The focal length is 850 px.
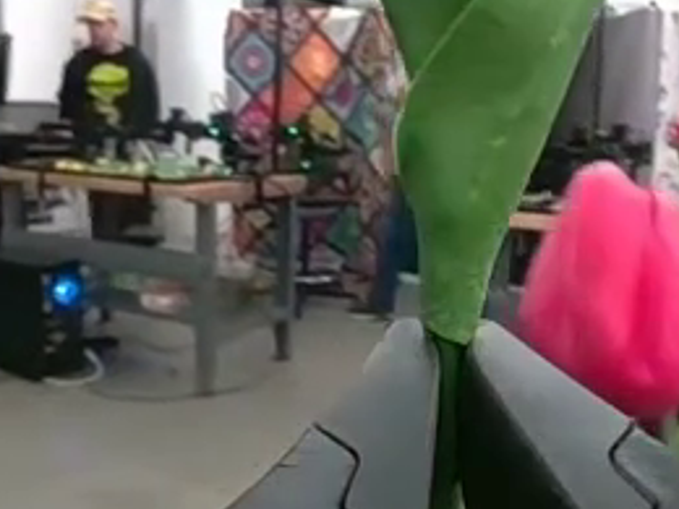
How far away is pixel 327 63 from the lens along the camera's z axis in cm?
496.9

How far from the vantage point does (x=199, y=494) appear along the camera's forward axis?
8.420 ft

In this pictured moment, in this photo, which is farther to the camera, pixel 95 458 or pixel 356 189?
pixel 356 189

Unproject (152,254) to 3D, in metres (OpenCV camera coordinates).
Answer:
(-0.754, -0.004, 3.493)

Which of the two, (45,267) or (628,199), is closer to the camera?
(628,199)

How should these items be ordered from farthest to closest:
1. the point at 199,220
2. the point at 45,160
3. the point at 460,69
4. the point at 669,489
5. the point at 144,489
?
the point at 45,160 > the point at 199,220 > the point at 144,489 > the point at 460,69 > the point at 669,489

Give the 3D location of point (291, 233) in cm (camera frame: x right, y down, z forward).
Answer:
(-20.9, -9.6, 379.0)

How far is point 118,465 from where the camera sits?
2.772 m

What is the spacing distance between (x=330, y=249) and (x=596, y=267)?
203.56 inches

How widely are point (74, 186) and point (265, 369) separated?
1.106 metres

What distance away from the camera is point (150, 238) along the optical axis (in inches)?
146.75

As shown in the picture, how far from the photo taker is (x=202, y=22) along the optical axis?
457.2 centimetres

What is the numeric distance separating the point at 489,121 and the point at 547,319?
0.212 feet

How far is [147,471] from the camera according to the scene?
2.728 metres

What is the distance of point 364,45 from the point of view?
5043mm

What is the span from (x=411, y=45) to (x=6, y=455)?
302.0 centimetres

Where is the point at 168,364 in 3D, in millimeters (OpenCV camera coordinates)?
(-747, 479, 3801)

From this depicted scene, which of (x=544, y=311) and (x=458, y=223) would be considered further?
(x=544, y=311)

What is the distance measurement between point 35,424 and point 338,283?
2.283 m

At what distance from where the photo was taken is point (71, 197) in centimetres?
402.9

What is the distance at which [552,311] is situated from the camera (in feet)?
0.503

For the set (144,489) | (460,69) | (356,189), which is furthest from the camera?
(356,189)
